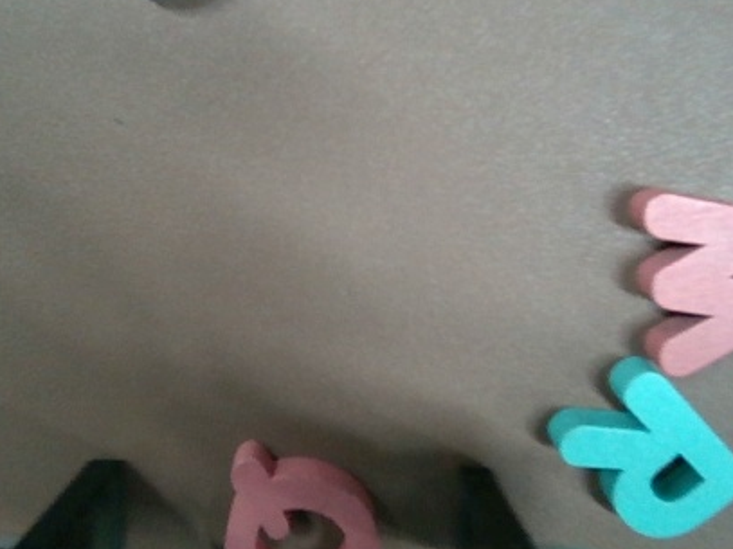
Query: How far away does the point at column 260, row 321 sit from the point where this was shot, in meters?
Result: Looks like 0.138 meters.
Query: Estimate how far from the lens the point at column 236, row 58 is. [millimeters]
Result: Roughly 127 millimeters from the viewpoint.
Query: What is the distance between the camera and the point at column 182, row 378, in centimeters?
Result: 14.1 centimeters or so.
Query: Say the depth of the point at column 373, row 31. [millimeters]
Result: 126 millimeters or so.
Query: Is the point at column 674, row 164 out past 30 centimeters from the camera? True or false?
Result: False
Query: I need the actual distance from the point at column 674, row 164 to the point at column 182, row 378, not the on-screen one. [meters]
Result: It comes to 0.104 meters.
